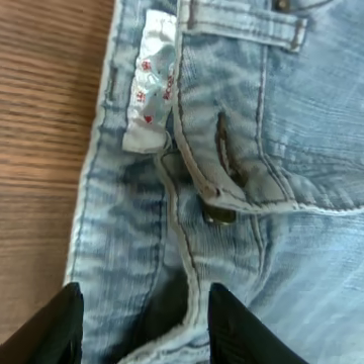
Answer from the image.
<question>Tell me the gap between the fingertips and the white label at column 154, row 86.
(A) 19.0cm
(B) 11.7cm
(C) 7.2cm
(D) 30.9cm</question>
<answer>(C) 7.2cm</answer>
